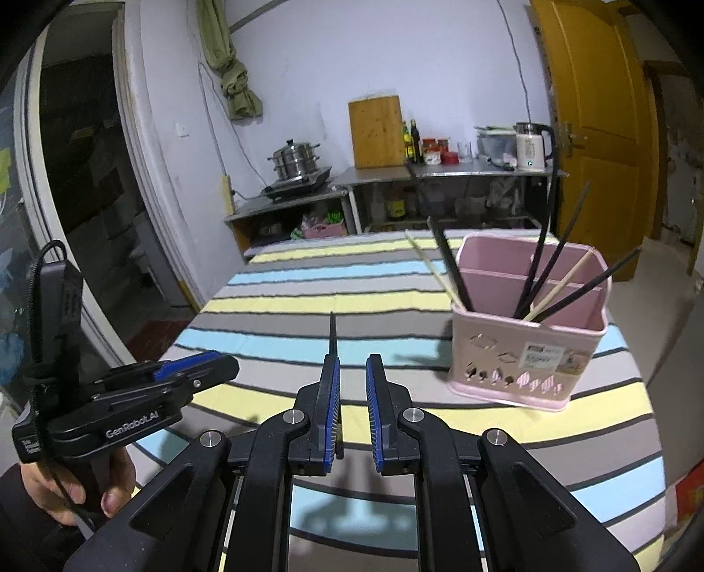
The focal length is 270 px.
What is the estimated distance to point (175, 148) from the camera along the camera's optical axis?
101.2 cm

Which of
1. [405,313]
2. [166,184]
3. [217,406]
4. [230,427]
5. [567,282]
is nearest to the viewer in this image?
[567,282]

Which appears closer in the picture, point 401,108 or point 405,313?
point 405,313

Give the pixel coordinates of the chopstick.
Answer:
[333,335]

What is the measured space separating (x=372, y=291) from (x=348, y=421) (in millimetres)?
238

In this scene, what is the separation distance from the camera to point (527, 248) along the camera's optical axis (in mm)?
231

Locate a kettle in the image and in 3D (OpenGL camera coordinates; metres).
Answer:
[533,152], at (0.831, 0.645, -0.892)

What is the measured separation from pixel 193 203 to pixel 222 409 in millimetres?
1262

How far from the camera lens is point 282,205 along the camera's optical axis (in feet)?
4.269

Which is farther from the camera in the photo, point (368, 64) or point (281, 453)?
point (368, 64)

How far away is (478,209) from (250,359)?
1476 millimetres

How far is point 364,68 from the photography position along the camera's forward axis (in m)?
1.188

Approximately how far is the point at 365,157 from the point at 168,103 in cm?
119.5

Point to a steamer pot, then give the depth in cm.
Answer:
[293,161], 131.7 cm

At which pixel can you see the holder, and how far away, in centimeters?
[528, 348], 18.7 centimeters

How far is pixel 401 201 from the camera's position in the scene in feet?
4.937

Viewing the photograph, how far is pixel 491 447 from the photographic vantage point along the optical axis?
0.060 metres

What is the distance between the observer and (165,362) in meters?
0.171

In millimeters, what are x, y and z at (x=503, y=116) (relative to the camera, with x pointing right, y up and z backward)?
(913, 1058, -1153)

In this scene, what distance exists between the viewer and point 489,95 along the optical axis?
1103 mm

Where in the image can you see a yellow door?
(594, 123)

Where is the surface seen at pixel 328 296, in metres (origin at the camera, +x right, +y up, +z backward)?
(-0.038, -0.004, -0.470)
